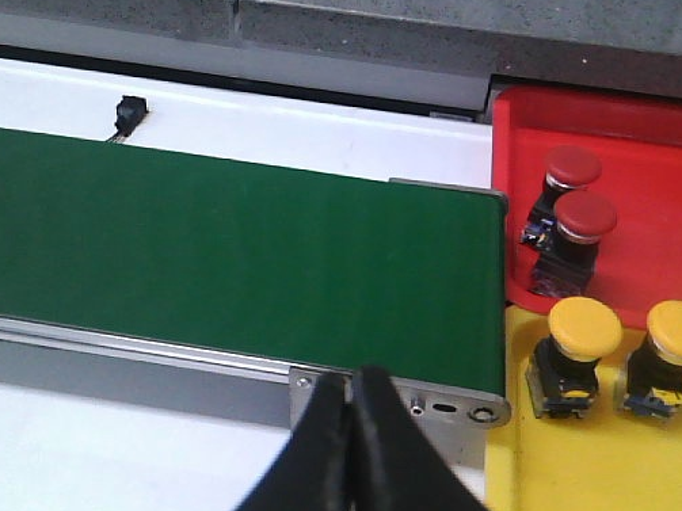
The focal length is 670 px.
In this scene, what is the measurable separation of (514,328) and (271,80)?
337 mm

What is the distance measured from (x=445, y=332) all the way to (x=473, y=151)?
0.26m

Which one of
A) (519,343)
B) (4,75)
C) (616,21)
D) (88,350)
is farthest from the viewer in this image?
(4,75)

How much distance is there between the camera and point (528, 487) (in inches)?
14.77

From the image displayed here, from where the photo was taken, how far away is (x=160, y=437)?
1.284ft

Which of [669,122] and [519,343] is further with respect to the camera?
[669,122]

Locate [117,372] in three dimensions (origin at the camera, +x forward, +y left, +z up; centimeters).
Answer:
(42.0, 13.9, -7.2)

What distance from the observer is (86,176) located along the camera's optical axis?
43.5 centimetres

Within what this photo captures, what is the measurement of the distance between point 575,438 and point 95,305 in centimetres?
28.5

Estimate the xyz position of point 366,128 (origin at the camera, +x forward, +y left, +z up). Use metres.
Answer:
(0.595, -0.023, 0.114)

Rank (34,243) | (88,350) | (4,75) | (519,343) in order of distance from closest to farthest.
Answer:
(88,350)
(34,243)
(519,343)
(4,75)

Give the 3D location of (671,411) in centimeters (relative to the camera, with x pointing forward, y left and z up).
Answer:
(38.6, -18.9, -8.9)

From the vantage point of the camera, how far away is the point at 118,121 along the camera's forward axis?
575mm

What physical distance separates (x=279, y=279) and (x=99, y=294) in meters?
0.10

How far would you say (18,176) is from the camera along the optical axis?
0.43 meters

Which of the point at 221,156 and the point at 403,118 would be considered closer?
the point at 221,156

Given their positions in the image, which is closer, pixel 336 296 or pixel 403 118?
pixel 336 296

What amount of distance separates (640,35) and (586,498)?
36.2 centimetres

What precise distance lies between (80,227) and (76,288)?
48 millimetres

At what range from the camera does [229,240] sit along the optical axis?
0.40m

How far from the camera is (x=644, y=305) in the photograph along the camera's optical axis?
1.529 feet

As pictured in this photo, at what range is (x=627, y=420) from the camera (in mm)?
406

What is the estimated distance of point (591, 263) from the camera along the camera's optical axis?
44.0 cm
